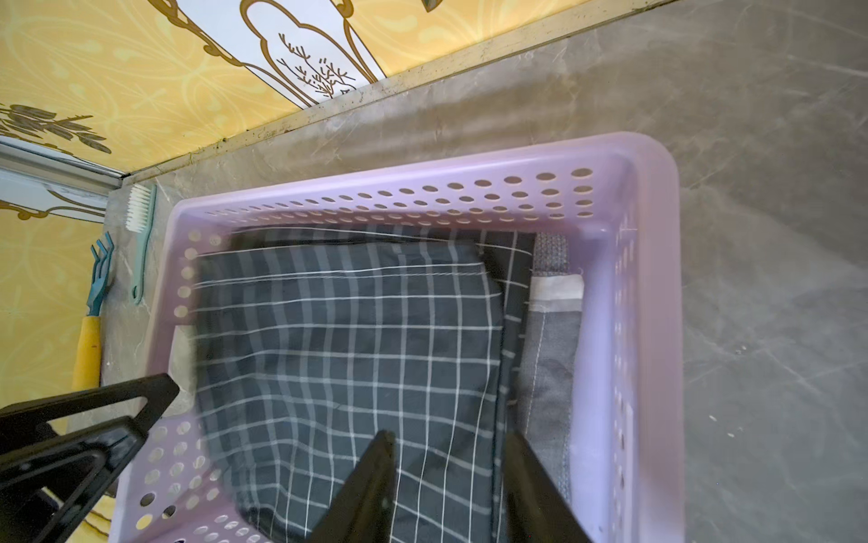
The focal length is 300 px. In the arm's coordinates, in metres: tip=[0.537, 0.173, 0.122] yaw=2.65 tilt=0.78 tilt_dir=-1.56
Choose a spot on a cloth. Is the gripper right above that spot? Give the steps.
Cloth: at (336, 353)
Going straight down, the gripper lands at: (505, 402)
Error right in the picture ≈ -0.112 m
Error up in the picture ≈ 0.021 m
Picture right, in the arm's axes = (cos(yaw), sin(yaw)) = (cos(2.65), sin(2.65)) = (-0.882, 0.472)
Picture up, in the arm's axes = (-sin(yaw), cos(yaw)) = (-0.472, -0.882)
Move = error right * picture right + error up * picture up = -0.112 * (-0.882, 0.472) + 0.021 * (-0.472, -0.882) = (0.089, -0.071) m
Target = tip + move = (0.537, 0.173) + (0.089, -0.071) = (0.626, 0.102) m
Length of the move = sqrt(0.089^2 + (-0.071)^2) = 0.114 m
Lined up (within 0.02 m)? 0.114 >= 0.02, so no
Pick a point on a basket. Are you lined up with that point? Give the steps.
Basket: at (595, 189)
Going straight down, the gripper lands at: (505, 402)
Error right in the picture ≈ 0.051 m
Error up in the picture ≈ 0.094 m
Picture right, in the arm's axes = (cos(yaw), sin(yaw)) = (cos(2.65), sin(2.65)) = (-0.882, 0.472)
Picture up, in the arm's axes = (-sin(yaw), cos(yaw)) = (-0.472, -0.882)
Move = error right * picture right + error up * picture up = 0.051 * (-0.882, 0.472) + 0.094 * (-0.472, -0.882) = (-0.089, -0.059) m
Target = tip + move = (0.537, 0.173) + (-0.089, -0.059) = (0.448, 0.114) m
Length of the move = sqrt((-0.089)^2 + (-0.059)^2) = 0.107 m
Lined up (within 0.02 m)? 0.107 >= 0.02, so no
